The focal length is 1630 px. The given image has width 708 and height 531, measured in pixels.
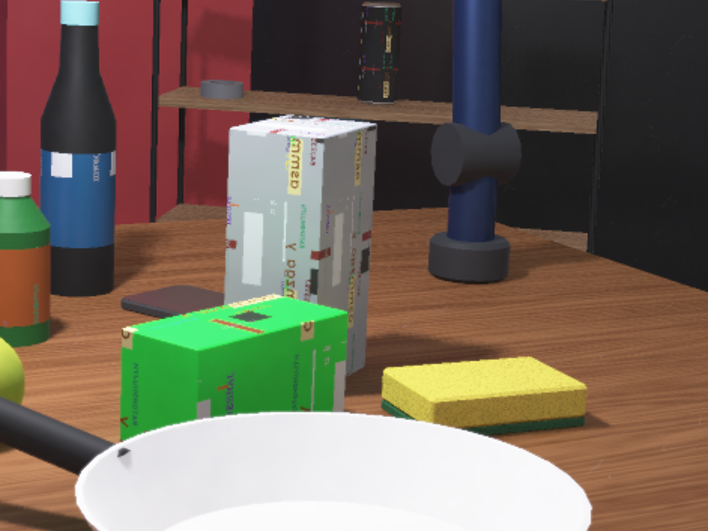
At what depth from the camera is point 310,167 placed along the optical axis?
3.375 feet

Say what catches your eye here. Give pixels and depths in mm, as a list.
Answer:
- pan [295, 521]: 833 mm
- bottle [9, 263]: 1130 mm
- sponge [486, 396]: 993 mm

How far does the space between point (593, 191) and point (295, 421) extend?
1.267 meters

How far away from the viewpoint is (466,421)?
3.248 ft

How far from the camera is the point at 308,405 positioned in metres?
0.977

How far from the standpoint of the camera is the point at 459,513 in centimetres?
84.0

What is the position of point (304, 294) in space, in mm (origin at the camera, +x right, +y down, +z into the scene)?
(-32, 18, 1046)

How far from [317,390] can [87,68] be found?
418 millimetres

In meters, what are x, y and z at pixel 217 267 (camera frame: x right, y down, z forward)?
(-0.120, 0.001, 1.432)

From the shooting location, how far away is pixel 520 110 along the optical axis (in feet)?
7.183

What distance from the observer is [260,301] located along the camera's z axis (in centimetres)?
100.7

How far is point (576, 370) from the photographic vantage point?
1.155 m

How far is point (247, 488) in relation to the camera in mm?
854
